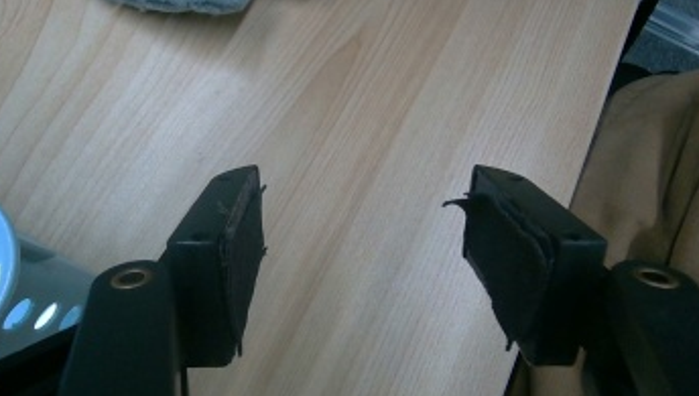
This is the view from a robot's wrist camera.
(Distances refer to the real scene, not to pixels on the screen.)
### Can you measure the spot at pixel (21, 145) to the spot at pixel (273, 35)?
11.9 centimetres.

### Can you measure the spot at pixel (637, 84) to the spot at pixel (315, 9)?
20.2 centimetres.

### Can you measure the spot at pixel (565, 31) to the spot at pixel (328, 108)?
13.3 centimetres.

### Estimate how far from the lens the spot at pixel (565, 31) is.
23.2 centimetres.

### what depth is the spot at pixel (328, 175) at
19.1 centimetres.

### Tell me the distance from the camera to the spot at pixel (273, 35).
21.0 centimetres.

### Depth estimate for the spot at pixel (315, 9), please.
21.8 centimetres.

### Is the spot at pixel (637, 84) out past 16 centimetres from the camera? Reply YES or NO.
YES.

